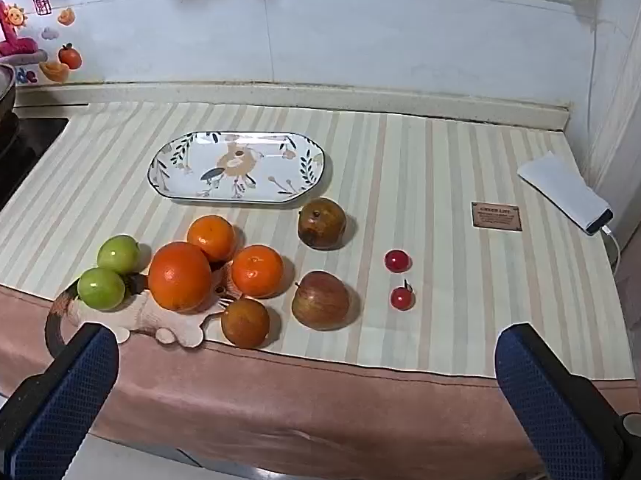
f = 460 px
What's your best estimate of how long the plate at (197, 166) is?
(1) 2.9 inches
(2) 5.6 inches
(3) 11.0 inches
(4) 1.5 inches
(3) 11.0 inches
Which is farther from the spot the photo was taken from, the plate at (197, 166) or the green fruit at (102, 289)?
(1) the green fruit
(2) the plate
(2) the plate
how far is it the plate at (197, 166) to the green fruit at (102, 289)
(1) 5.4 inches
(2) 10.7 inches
(2) 10.7 inches
